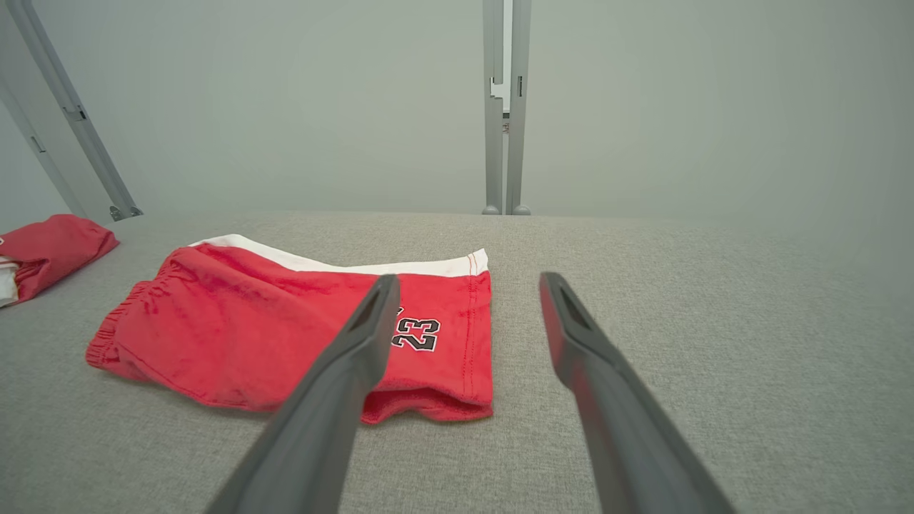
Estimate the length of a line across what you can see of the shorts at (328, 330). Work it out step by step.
Physical size ≈ 29.4 cm
Edge pixels: (106, 317), (491, 340)
Apparent size = sqrt((491 - 106)^2 + (340 - 317)^2) = 386 px
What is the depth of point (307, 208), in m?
0.877
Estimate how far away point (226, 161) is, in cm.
84.3
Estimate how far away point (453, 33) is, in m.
0.642
